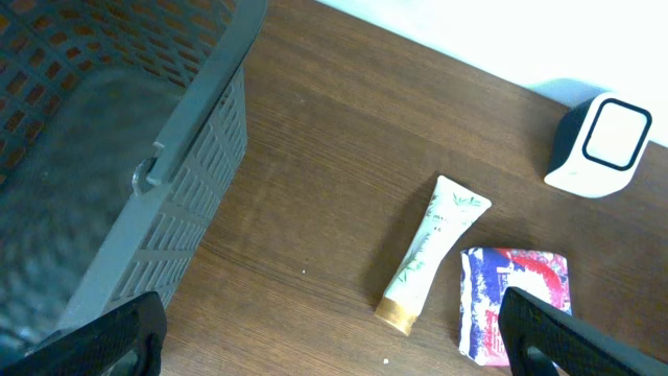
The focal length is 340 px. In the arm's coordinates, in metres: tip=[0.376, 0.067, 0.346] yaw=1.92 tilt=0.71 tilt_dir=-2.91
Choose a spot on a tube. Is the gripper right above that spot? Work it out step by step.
Tube: pixel (457, 205)
Spot straight below the gripper: (305, 282)
Gap right in the image ≈ 0.201 m
Gap up in the image ≈ 0.101 m
Image right, in the arm's axes = (cos(yaw), sin(yaw)) = (cos(1.92), sin(1.92)) = (-0.342, 0.940)
Image up, in the arm's axes = (-sin(yaw), cos(yaw)) = (-0.940, -0.342)
Move = gap right * image right + gap up * image up = 0.201 * (-0.342, 0.940) + 0.101 * (-0.940, -0.342) = (-0.164, 0.154) m
Target = tip + move = (0.376, 0.067) + (-0.164, 0.154) = (0.212, 0.221) m
Distance to move = sqrt((-0.164)^2 + 0.154^2) = 0.225 m
Lined up (within 0.02 m)? 0.225 >= 0.02, so no
